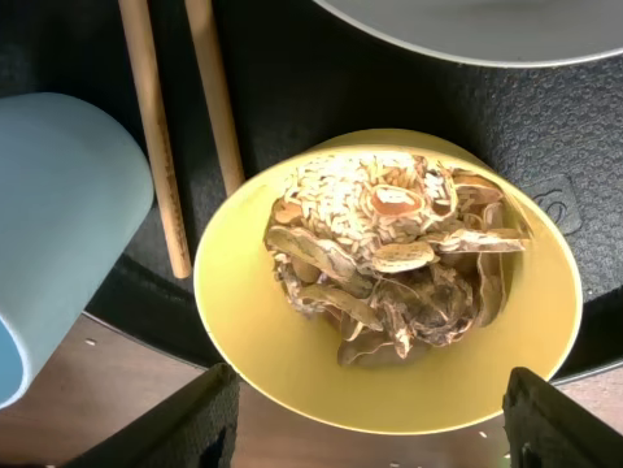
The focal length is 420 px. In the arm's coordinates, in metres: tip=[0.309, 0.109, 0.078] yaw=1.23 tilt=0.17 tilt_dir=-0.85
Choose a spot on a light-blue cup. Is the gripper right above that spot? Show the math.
Light-blue cup: at (53, 173)
Spot straight below the gripper: (383, 242)
Gap right in the picture ≈ -0.093 m
Gap up in the picture ≈ 0.031 m
Picture right, in the arm's axes = (cos(yaw), sin(yaw)) = (cos(1.23), sin(1.23)) = (0.334, 0.942)
Picture up, in the arm's axes = (-sin(yaw), cos(yaw)) = (-0.942, 0.334)
Move = gap right * picture right + gap up * picture up = -0.093 * (0.334, 0.942) + 0.031 * (-0.942, 0.334) = (-0.060, -0.077) m
Target = tip + move = (0.309, 0.109) + (-0.060, -0.077) = (0.249, 0.032) m
Length of the move = sqrt((-0.060)^2 + (-0.077)^2) = 0.098 m
Lined up (within 0.02 m)? 0.098 >= 0.02, so no
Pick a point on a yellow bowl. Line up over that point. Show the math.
Yellow bowl: at (434, 395)
Spot straight below the gripper: (383, 242)
Gap right in the picture ≈ 0.021 m
Gap up in the picture ≈ -0.063 m
Picture right, in the arm's axes = (cos(yaw), sin(yaw)) = (cos(1.23), sin(1.23)) = (0.334, 0.942)
Picture up, in the arm's axes = (-sin(yaw), cos(yaw)) = (-0.942, 0.334)
Move = gap right * picture right + gap up * picture up = 0.021 * (0.334, 0.942) + (-0.063) * (-0.942, 0.334) = (0.066, -0.001) m
Target = tip + move = (0.309, 0.109) + (0.066, -0.001) = (0.375, 0.108) m
Length of the move = sqrt(0.066^2 + (-0.001)^2) = 0.066 m
Lined up already (within 0.02 m)? 0.066 >= 0.02, so no
